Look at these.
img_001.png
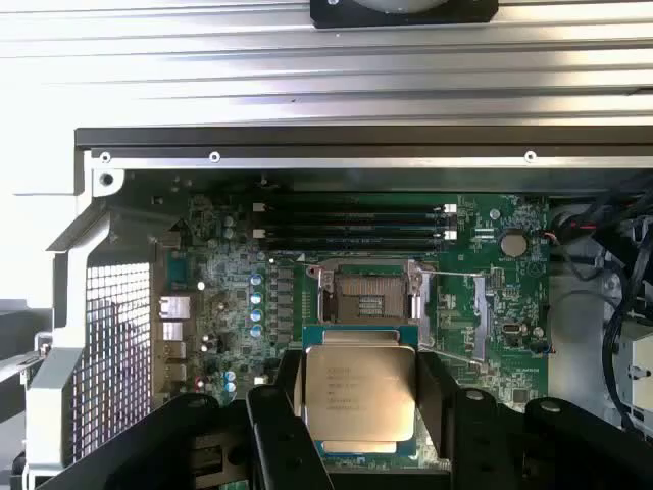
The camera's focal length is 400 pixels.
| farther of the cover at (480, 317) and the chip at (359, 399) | the cover |
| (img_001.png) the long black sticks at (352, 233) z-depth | 323 mm |
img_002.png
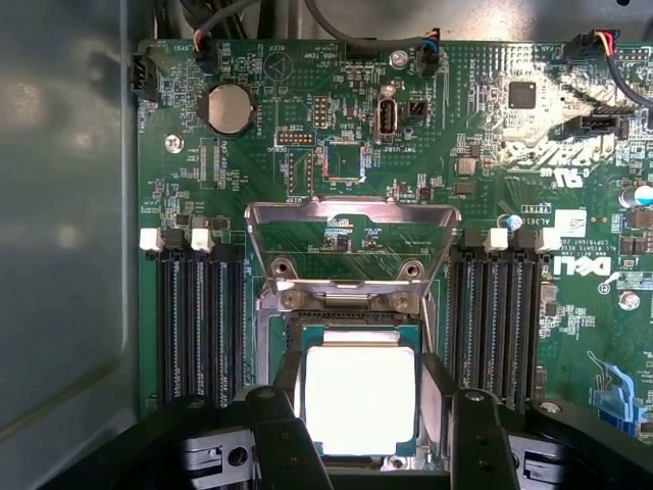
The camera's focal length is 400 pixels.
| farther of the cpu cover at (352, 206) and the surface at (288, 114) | the surface at (288, 114) |
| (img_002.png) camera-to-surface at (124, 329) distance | 168 mm |
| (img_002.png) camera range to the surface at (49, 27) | 121 mm |
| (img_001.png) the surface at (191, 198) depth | 330 mm |
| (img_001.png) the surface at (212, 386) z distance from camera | 326 mm |
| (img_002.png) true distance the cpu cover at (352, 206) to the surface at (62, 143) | 97 mm |
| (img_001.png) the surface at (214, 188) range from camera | 307 mm |
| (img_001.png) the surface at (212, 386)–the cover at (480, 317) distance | 223 mm |
